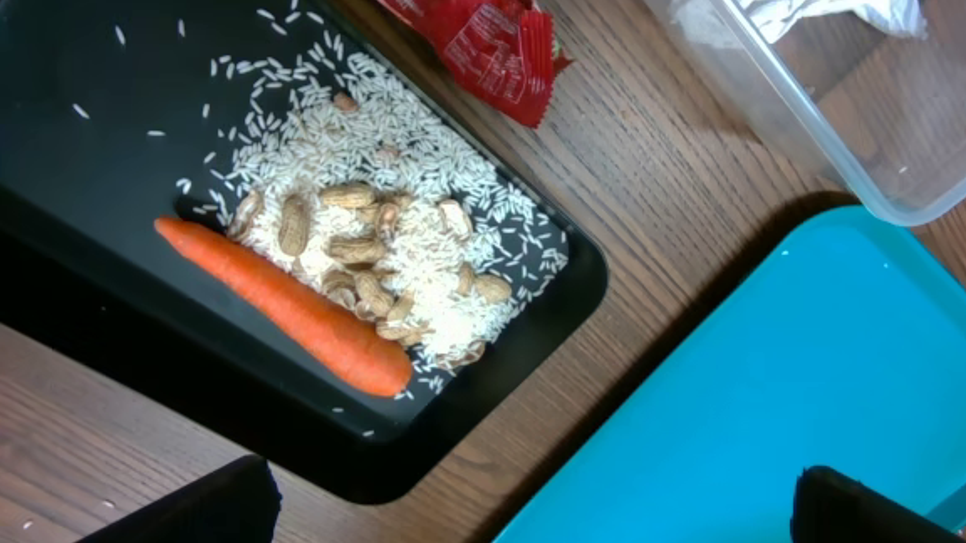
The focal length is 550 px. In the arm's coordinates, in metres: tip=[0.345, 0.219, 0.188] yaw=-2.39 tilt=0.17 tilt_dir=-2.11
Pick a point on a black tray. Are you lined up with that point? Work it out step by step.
Black tray: at (89, 299)
Going straight down, the gripper lands at: (474, 208)
Gap right in the image ≈ -0.181 m
Gap up in the image ≈ -0.036 m
Image right, in the arm's axes = (cos(yaw), sin(yaw)) = (cos(-2.39), sin(-2.39)) = (-0.731, -0.683)
Image up, in the arm's axes = (-sin(yaw), cos(yaw)) = (0.683, -0.731)
Move = gap right × image right + gap up × image up = -0.181 × (-0.731, -0.683) + (-0.036) × (0.683, -0.731) = (0.108, 0.150) m
New position = tip + move = (0.345, 0.219) + (0.108, 0.150) = (0.453, 0.369) m
Distance to move = √(0.108² + 0.150²) = 0.185 m
Lined up (within 0.02 m)? 0.185 ≥ 0.02, so no
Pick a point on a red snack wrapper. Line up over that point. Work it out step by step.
Red snack wrapper: at (488, 31)
Going straight down, the gripper lands at: (474, 208)
Gap right in the image ≈ 0.007 m
Gap up in the image ≈ 0.078 m
Image right, in the arm's axes = (cos(yaw), sin(yaw)) = (cos(-2.39), sin(-2.39)) = (-0.731, -0.683)
Image up, in the arm's axes = (-sin(yaw), cos(yaw)) = (0.683, -0.731)
Move = gap right × image right + gap up × image up = 0.007 × (-0.731, -0.683) + 0.078 × (0.683, -0.731) = (0.048, -0.062) m
New position = tip + move = (0.345, 0.219) + (0.048, -0.062) = (0.393, 0.157) m
Distance to move = √(0.048² + (-0.062)²) = 0.078 m
Lined up before the move (within 0.02 m)? 0.078 ≥ 0.02, so no
